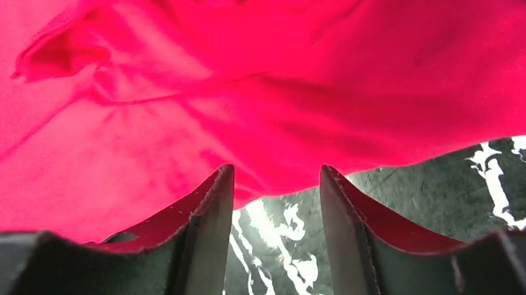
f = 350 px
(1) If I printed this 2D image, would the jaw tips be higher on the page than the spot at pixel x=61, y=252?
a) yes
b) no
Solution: a) yes
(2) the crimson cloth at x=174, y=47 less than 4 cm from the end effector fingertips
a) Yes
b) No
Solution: b) No
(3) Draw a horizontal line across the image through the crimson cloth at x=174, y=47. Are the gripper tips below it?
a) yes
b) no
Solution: a) yes
